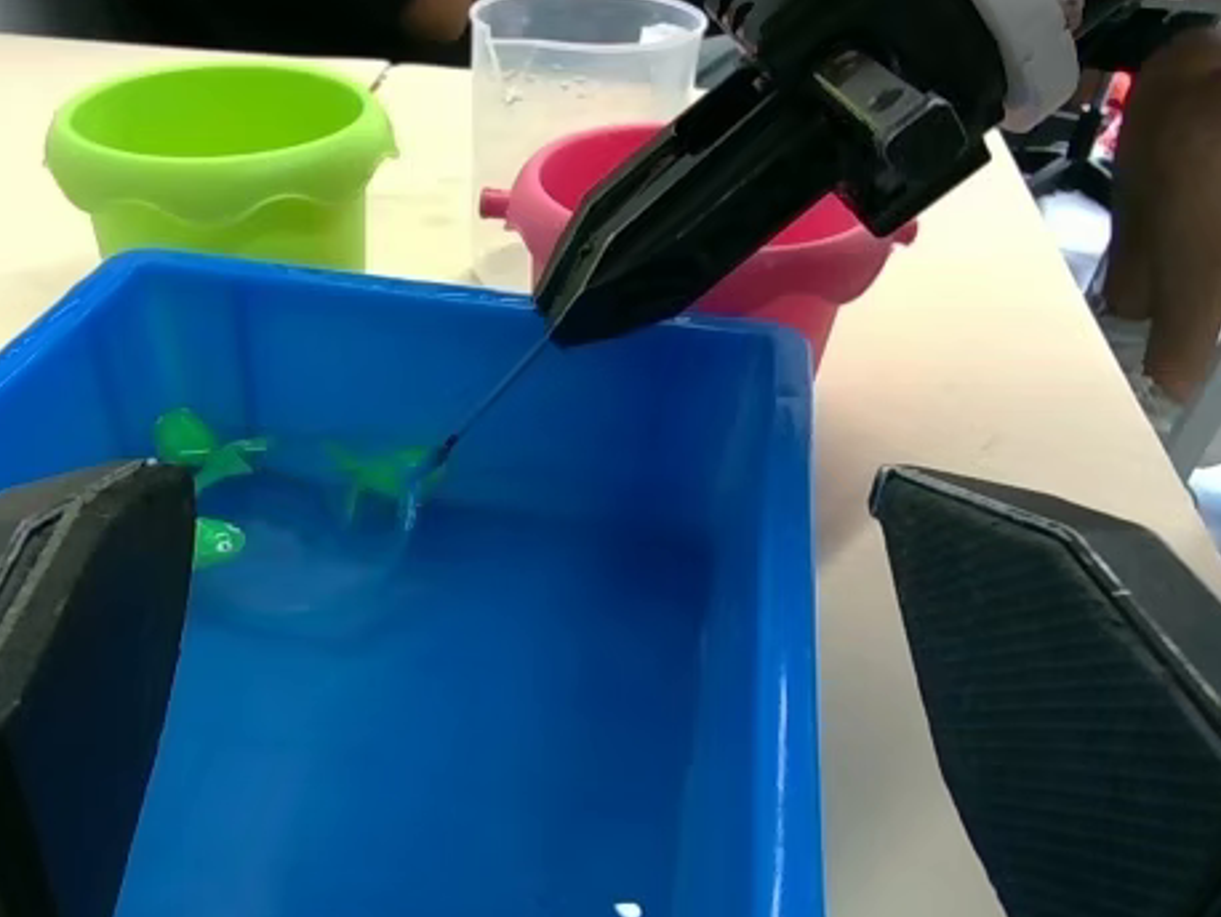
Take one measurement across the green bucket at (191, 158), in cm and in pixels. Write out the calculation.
True span ≈ 10.7 cm
Edges: (46, 150), (373, 169)
Span in the image = √((373 - 46)² + (169 - 150)²) = 328 px
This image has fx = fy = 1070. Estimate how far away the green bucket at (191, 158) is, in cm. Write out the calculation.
Distance from the camera = focal length × true span / span in the image = 1070 × 10.7 / 328 = 34.9 cm
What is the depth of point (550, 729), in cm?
25.8
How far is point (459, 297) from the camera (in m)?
0.28
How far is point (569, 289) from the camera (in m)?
0.24
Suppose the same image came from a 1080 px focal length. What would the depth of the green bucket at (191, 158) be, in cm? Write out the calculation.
Distance from the camera = focal length × true span / span in the image = 1080 × 10.7 / 328 = 35.2 cm
